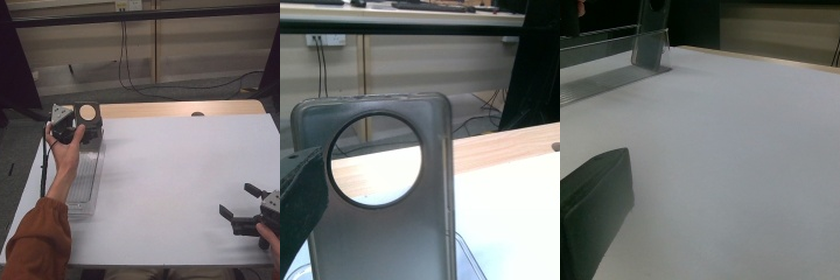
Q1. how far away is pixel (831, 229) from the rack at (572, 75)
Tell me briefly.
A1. I get 369mm.

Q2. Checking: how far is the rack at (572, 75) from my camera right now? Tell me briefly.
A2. About 372mm.

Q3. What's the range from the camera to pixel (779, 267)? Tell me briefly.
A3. Its depth is about 139mm.

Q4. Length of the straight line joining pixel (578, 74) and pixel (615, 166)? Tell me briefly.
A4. That's roughly 346mm.

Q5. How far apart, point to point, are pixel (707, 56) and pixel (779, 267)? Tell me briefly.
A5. roughly 489mm

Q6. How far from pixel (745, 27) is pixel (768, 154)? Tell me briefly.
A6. Around 1599mm.

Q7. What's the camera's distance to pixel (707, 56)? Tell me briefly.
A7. About 555mm from the camera.

